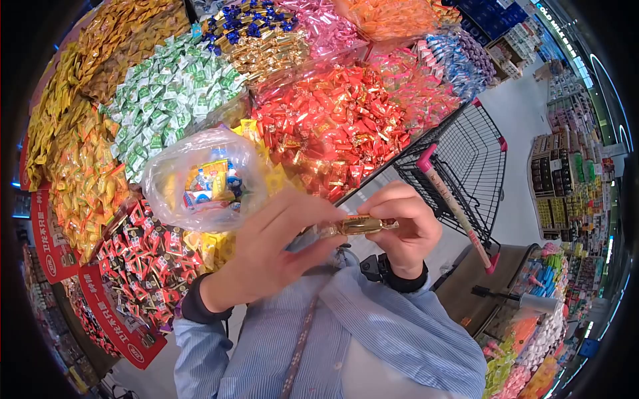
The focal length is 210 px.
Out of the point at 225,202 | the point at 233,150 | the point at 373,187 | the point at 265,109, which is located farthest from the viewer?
the point at 373,187

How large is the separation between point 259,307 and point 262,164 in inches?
10.22

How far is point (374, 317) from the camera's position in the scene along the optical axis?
22.0cm

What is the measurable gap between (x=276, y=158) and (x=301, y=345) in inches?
13.63

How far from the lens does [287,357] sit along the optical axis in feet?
0.584

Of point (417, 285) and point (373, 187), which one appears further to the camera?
point (373, 187)

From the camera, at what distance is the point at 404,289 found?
305 millimetres

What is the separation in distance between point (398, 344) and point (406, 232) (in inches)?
5.13

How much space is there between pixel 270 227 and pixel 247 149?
16.1 centimetres

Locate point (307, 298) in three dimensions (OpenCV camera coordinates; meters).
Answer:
(-0.027, 0.146, 0.292)

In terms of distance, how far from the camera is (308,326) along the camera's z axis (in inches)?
8.97

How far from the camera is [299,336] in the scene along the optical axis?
0.689 ft

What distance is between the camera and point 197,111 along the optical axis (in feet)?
0.865

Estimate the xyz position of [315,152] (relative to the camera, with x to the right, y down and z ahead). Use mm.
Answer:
(-19, -102, 400)

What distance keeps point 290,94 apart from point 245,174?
218 millimetres

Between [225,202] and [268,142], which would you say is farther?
[268,142]

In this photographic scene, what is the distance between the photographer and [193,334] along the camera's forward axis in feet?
0.669

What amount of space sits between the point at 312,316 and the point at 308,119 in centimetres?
34.9

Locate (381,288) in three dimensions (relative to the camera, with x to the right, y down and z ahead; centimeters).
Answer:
(9.9, 14.9, 32.9)

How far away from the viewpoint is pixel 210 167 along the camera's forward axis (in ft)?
0.864

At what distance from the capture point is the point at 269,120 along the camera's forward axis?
394 millimetres

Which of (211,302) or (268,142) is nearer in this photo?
(211,302)

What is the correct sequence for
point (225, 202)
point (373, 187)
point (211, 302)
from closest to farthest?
1. point (211, 302)
2. point (225, 202)
3. point (373, 187)
